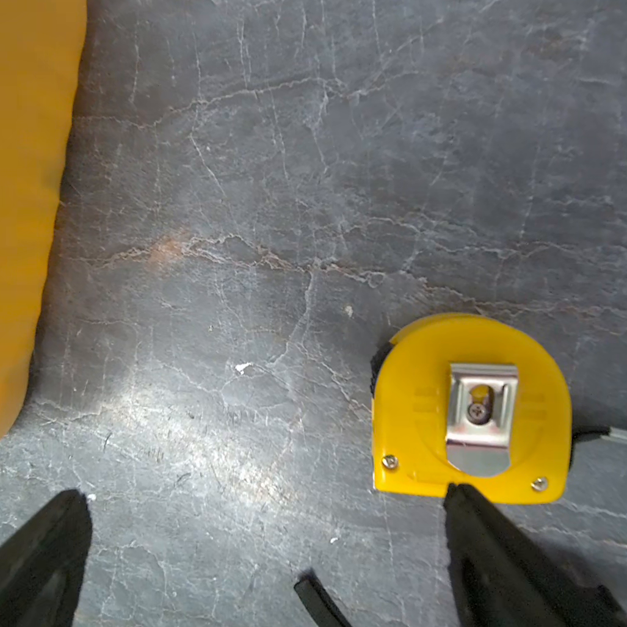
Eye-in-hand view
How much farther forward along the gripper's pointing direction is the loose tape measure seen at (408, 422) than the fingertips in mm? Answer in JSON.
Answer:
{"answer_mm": 38}
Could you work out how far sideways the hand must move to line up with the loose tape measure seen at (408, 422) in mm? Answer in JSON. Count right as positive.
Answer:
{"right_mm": 46}
